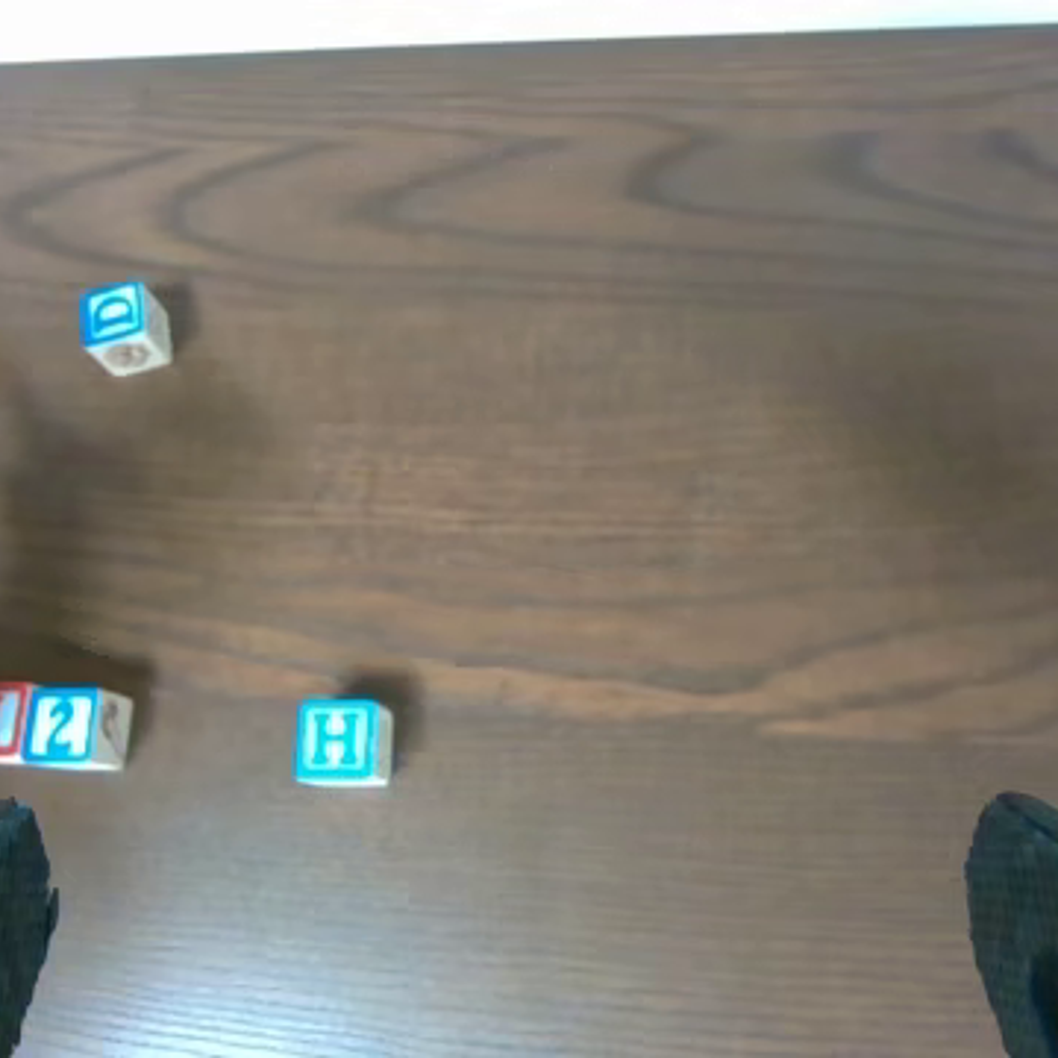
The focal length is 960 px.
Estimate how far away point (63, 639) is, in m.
0.422
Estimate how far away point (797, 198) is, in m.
0.447
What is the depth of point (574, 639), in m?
0.394
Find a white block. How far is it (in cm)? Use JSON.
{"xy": [121, 310], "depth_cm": 43.7}
